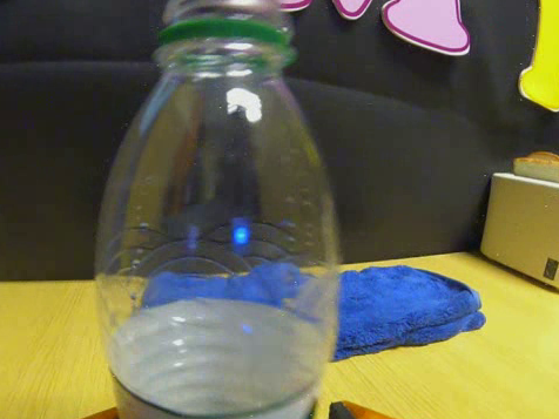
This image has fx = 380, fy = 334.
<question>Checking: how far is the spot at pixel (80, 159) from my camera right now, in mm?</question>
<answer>about 320 mm</answer>
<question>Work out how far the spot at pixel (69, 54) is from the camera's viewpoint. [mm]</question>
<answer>about 277 mm</answer>
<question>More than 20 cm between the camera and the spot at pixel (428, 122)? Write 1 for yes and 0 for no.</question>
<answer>1</answer>
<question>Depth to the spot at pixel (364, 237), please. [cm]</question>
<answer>about 46.7 cm</answer>
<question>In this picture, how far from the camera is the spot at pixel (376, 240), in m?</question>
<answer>about 0.476 m</answer>
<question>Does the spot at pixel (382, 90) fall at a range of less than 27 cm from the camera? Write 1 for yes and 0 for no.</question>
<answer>0</answer>
